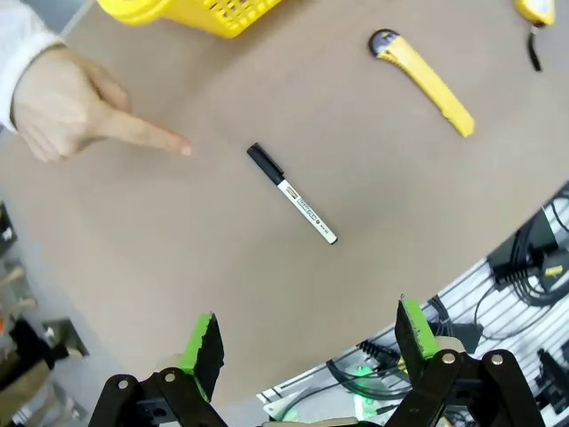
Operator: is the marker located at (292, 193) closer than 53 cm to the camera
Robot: Yes
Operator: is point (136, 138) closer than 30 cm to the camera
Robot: Yes
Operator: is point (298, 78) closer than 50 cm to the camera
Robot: Yes
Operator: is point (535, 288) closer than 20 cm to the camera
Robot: No
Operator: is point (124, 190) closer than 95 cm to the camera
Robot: Yes
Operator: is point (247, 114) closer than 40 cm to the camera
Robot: Yes
